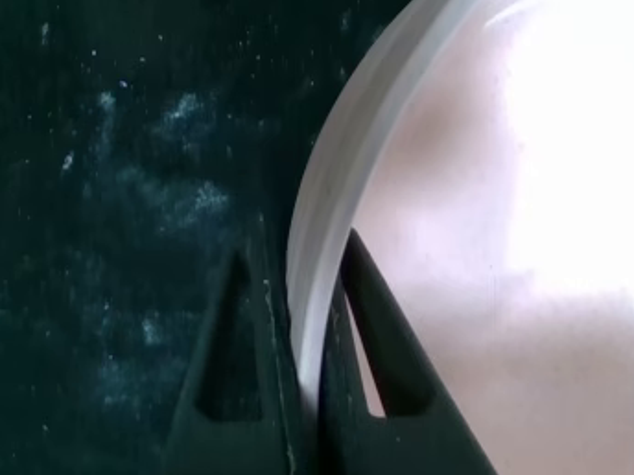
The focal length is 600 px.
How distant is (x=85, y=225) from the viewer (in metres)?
0.137

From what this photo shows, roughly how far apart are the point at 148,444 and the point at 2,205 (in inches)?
2.98

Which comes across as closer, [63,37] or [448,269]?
[63,37]

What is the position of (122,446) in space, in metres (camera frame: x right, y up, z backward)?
(-0.053, -0.058, -0.156)

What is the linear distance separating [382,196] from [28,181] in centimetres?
8.1

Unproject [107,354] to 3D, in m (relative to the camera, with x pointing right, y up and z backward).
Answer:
(-0.054, -0.030, -0.148)

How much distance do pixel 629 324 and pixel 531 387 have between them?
30 millimetres

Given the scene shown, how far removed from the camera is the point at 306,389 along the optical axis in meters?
0.082

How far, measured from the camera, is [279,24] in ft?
0.451

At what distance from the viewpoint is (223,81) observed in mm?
137

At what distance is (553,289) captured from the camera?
0.159 m

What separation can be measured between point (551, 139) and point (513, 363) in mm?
57

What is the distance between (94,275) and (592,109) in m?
0.123

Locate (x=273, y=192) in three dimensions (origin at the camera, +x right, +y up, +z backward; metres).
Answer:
(-0.011, 0.011, -0.148)

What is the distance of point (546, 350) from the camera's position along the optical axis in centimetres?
16.1

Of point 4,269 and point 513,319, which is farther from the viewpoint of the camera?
point 513,319

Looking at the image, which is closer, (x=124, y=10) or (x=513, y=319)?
(x=124, y=10)

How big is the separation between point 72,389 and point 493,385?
0.355 ft

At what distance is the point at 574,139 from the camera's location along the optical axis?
14.8 centimetres

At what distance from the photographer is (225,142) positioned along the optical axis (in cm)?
14.1

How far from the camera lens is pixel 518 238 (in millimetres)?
154
